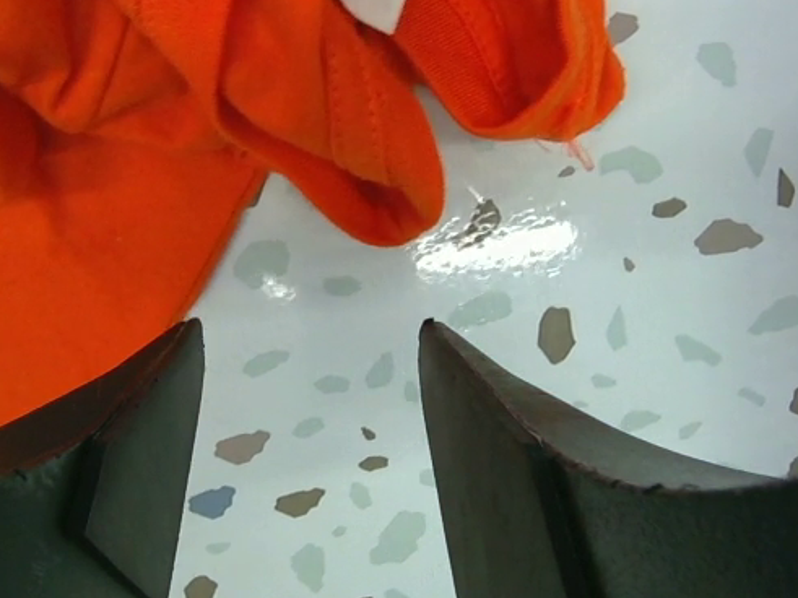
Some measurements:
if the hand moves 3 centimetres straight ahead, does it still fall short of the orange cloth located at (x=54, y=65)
Yes.
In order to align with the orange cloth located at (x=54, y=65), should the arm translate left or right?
Left.
